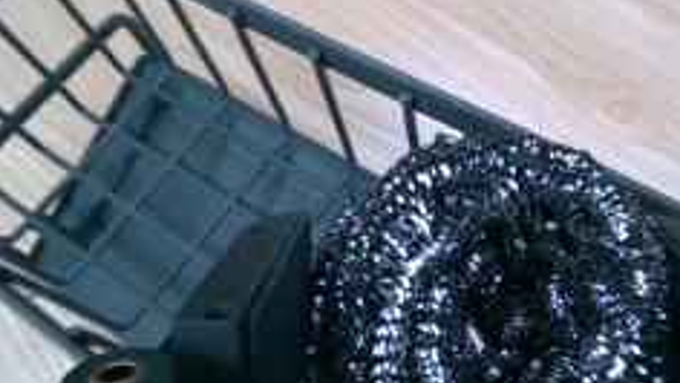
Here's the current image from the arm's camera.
Input: What's the depth to the spot at column 341, row 251? Use centimeters. Number only.
Output: 9.1
Input: What distance separates the spot at column 47, row 182 from the camera? Use centimeters. Number only.
Output: 28.6
Input: Camera-to-spot at column 47, row 217 range? Use centimeters. Number only.
Output: 22.2
Input: Let me know the depth of the spot at column 41, row 7. Use centimeters. Number only.
Output: 33.6
